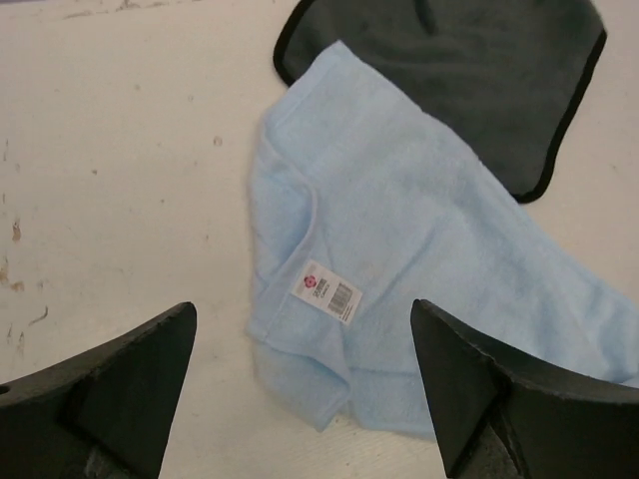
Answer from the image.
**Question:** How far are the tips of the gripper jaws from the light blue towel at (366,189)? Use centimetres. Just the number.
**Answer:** 20.3

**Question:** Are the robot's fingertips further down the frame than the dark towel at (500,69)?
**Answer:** yes

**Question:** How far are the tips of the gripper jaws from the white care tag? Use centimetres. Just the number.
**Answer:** 15.9

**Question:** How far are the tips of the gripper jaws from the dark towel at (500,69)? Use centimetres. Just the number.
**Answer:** 35.2

